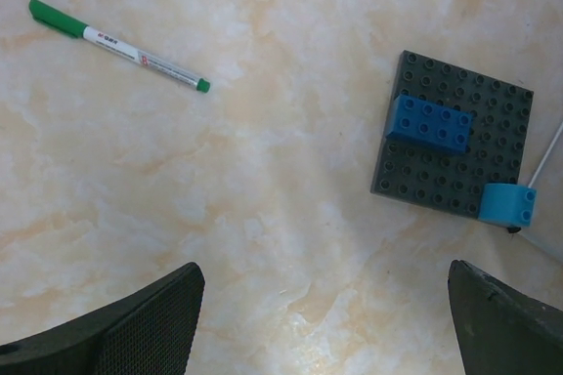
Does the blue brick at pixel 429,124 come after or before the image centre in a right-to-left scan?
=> before
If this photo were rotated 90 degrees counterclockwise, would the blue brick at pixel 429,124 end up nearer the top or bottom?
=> top
